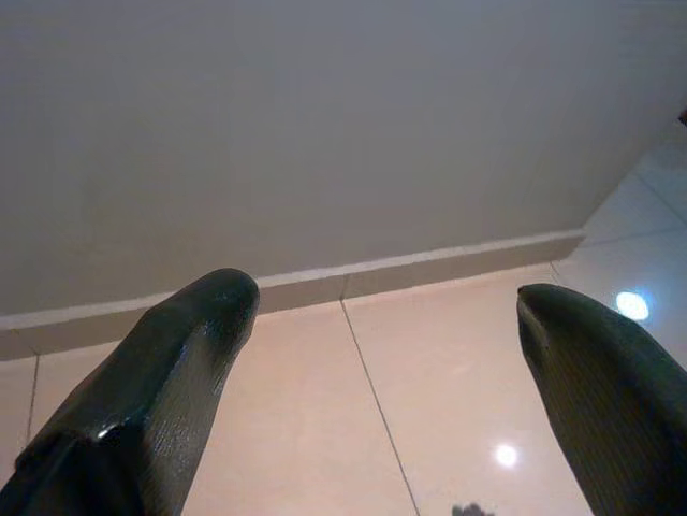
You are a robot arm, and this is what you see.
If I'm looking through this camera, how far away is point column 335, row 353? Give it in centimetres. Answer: Depth: 85.4 cm.
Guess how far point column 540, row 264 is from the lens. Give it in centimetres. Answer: About 107.2 cm from the camera.
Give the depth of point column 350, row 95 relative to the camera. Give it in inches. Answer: Point column 350, row 95 sits about 21.7 in away.
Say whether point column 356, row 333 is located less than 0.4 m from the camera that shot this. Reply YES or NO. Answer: NO.
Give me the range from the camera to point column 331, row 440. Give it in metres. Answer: The depth is 0.765 m.
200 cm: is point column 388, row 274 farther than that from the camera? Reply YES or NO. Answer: NO.
